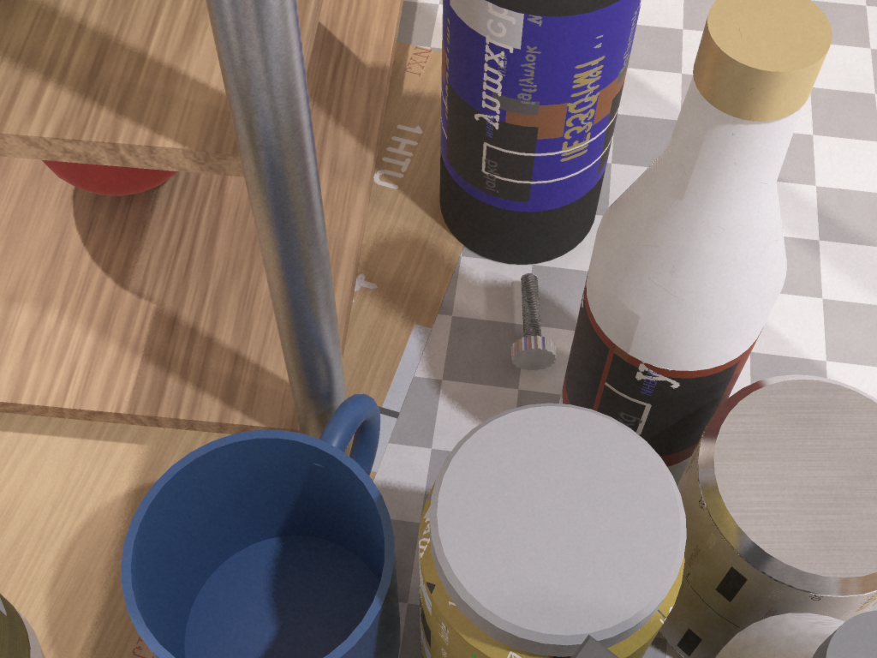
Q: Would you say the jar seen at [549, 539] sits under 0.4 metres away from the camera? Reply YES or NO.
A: YES
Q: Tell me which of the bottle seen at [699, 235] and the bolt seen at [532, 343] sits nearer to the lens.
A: The bottle
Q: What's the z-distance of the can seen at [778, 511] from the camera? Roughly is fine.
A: 0.33 metres
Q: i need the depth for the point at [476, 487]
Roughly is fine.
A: 0.30 metres
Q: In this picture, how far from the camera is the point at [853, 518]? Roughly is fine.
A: 0.33 metres
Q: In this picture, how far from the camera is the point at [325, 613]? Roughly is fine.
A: 0.42 metres
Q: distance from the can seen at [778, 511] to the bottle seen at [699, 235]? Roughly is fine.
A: 0.09 metres
